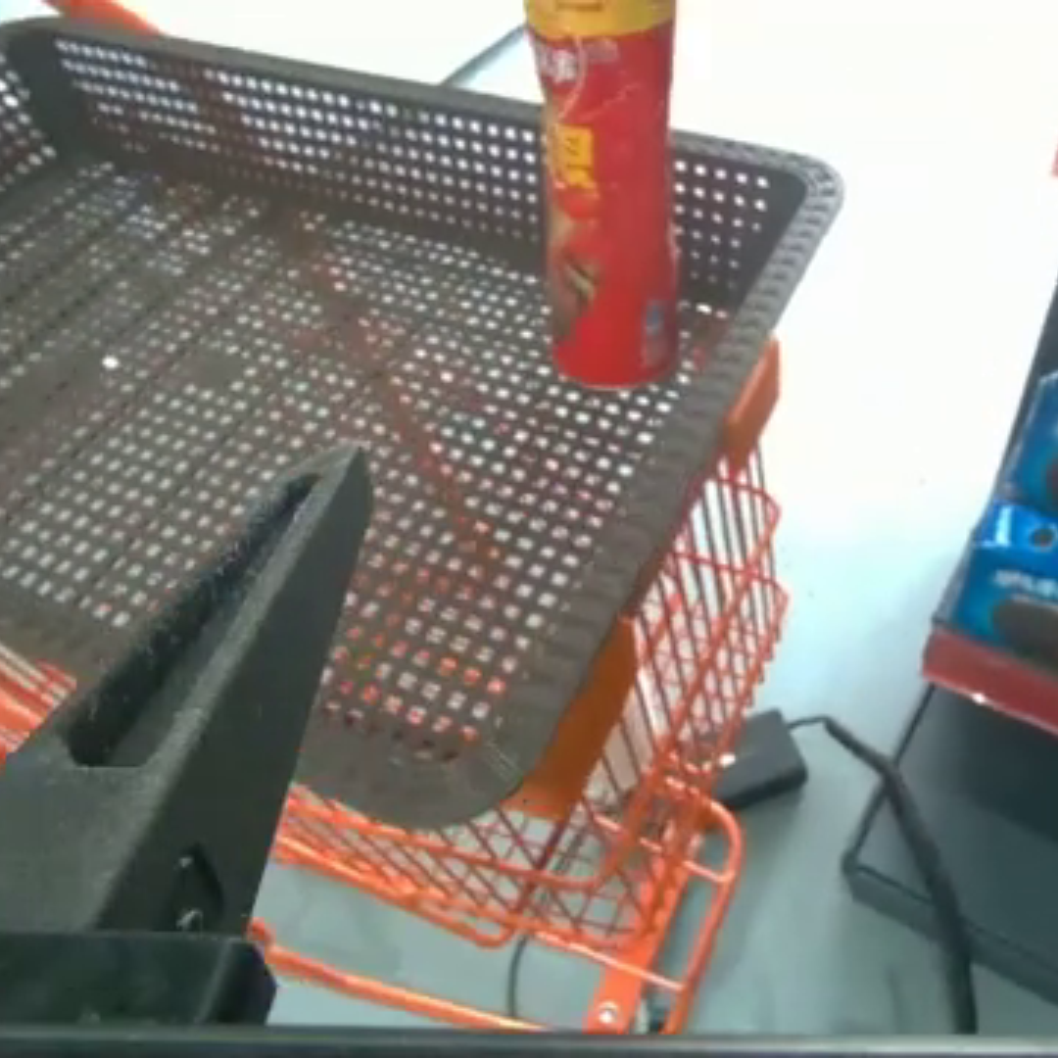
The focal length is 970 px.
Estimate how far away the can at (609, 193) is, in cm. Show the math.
Real size ≈ 4.6 cm
Edges: (546, 194), (670, 193)
Size in the image = √((670 - 546)² + (194 - 193)²) = 124 px
Distance = focal length × real size / size in the image = 970 × 4.6 / 124 = 36.0 cm
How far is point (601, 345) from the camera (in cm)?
40.0
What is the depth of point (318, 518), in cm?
11.2
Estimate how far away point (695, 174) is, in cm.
39.8
